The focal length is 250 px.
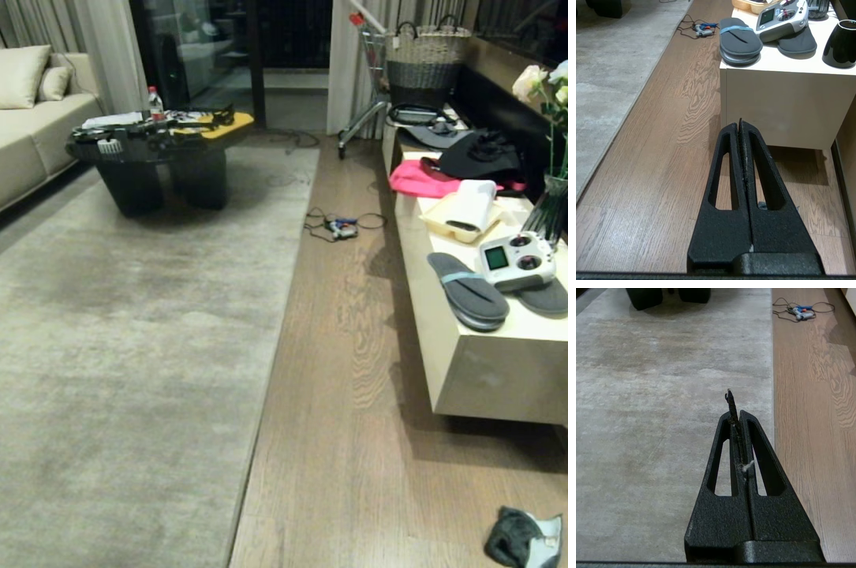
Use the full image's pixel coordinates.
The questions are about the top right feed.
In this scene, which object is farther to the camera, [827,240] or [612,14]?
[612,14]

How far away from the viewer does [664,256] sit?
2.374 ft

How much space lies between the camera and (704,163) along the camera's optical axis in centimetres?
95.8

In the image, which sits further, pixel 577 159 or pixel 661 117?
pixel 661 117

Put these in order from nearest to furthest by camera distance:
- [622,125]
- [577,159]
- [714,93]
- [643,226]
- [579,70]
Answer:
1. [643,226]
2. [577,159]
3. [622,125]
4. [714,93]
5. [579,70]

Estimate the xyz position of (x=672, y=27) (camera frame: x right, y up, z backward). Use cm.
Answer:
(-31.1, 80.7, -177.3)

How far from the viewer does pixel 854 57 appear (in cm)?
65.6

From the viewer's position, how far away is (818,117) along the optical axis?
0.763 metres

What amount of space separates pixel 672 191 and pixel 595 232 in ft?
0.874

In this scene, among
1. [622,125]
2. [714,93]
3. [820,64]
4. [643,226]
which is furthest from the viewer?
[714,93]

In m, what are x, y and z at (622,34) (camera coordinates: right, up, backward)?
(-0.640, 0.723, -1.705)

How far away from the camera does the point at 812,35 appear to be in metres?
0.806

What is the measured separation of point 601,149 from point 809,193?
2.649 ft

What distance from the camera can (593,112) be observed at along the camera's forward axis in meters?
1.163

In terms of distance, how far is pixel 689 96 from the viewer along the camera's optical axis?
1241 mm

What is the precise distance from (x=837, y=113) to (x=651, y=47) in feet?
4.071

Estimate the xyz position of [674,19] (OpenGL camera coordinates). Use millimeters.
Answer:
(-314, 906, -1868)

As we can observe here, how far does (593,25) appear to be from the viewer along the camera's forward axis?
1.810 meters

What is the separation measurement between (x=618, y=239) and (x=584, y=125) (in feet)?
1.899

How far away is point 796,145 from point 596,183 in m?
0.723

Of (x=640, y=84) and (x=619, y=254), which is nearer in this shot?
(x=619, y=254)

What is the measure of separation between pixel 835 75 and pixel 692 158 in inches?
22.39

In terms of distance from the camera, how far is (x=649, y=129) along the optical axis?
3.563ft
